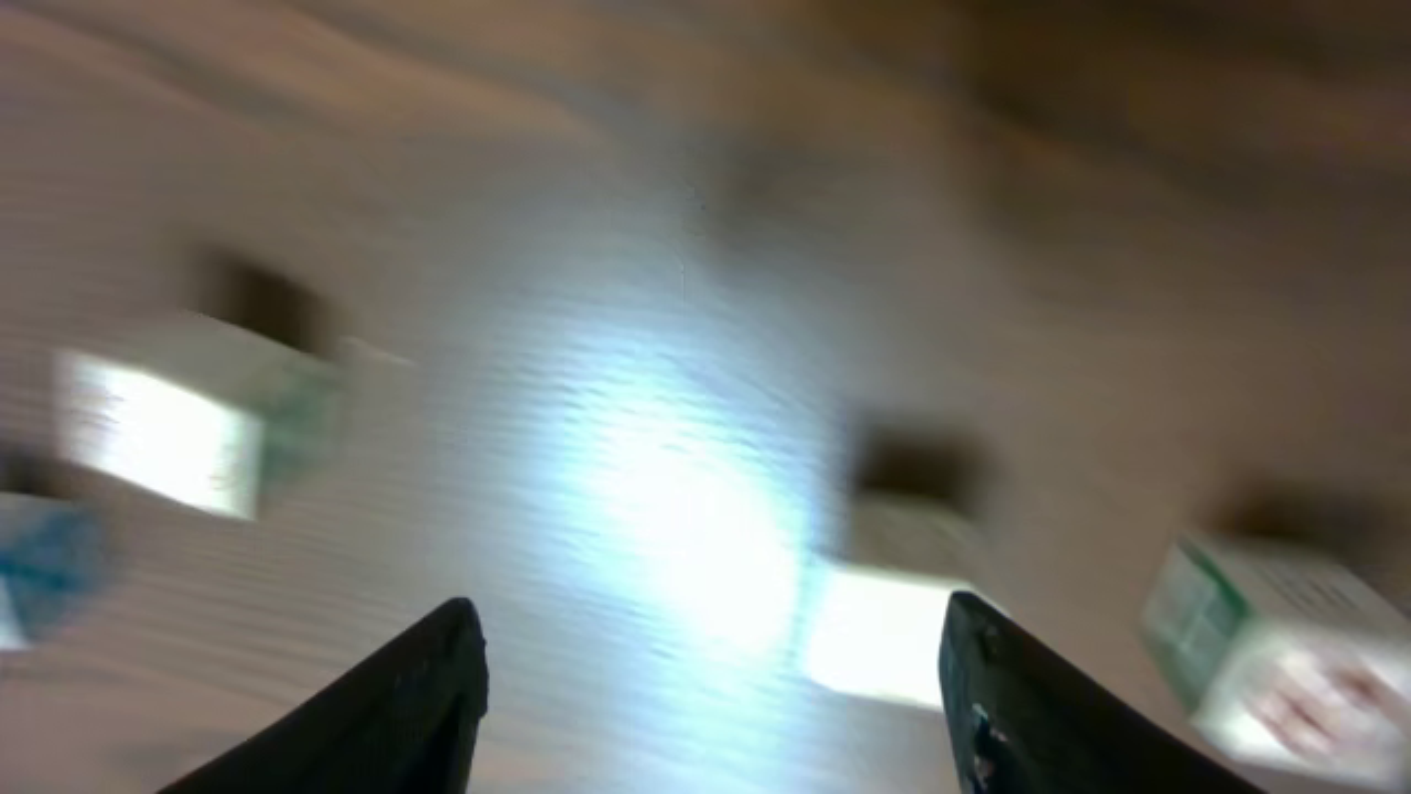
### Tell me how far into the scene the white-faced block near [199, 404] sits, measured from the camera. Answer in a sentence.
That's 14.5 cm.

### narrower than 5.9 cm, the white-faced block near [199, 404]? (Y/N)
Y

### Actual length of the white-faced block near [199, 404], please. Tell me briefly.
Somewhere around 7.2 cm.

